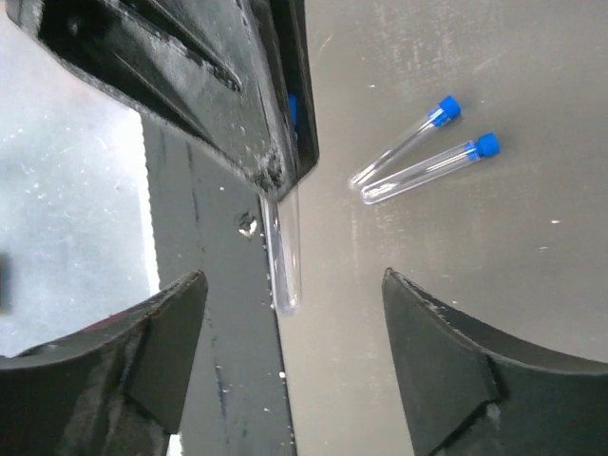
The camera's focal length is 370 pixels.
[request] Which way should the gripper drift, right or left, to bump into the blue-capped test tube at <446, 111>?
Options: right | left
[reply] right
[request] If the gripper moved sideways into the blue-capped test tube, which side of the gripper, right or left, would trail behind the contact, as the camera sees it?
Options: right | left
[reply] left
[request] Measuring sideways from the blue cap at <488, 146>, which edge of the frame, right or left, could a ruler reach only in the longest distance?
Options: left | right
[reply] left
